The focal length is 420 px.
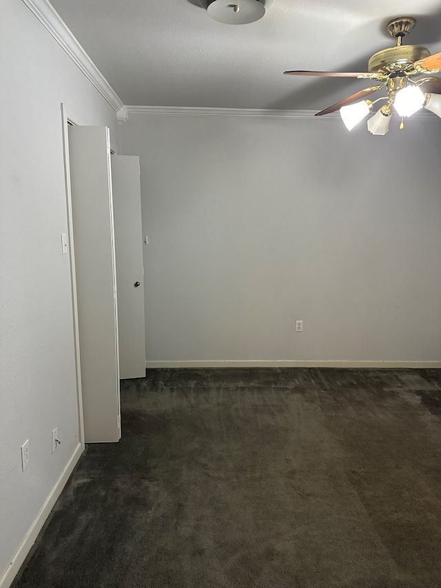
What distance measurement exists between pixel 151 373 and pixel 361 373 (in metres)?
2.07

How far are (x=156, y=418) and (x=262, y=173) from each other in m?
2.43

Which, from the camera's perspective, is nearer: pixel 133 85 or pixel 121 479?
pixel 121 479

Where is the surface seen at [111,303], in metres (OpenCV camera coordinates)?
(-0.70, 0.06, 2.73)

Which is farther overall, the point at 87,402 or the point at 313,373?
the point at 313,373

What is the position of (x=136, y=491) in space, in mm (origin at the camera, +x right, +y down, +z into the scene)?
(-469, 1099, 2350)

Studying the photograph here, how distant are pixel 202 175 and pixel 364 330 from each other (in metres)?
2.24

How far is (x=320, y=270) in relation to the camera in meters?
4.23

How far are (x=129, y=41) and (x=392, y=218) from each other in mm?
2894

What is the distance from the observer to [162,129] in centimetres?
396

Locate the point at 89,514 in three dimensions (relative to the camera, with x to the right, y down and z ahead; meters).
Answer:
(-0.67, 1.13, 2.17)

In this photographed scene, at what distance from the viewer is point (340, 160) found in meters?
4.07

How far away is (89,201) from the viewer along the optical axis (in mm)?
2605

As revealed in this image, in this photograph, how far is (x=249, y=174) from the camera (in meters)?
4.05

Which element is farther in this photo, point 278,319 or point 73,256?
point 278,319

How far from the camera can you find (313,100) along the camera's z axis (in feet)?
11.8

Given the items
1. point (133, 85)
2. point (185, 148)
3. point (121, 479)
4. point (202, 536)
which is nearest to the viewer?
point (202, 536)

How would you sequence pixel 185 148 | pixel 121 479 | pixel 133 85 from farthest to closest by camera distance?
pixel 185 148, pixel 133 85, pixel 121 479

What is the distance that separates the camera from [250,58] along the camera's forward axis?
2.68 metres

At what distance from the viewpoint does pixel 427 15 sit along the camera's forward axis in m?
2.13

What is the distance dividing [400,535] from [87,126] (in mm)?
2765

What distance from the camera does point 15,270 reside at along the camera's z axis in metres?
1.79

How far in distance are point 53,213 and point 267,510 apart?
6.33 ft
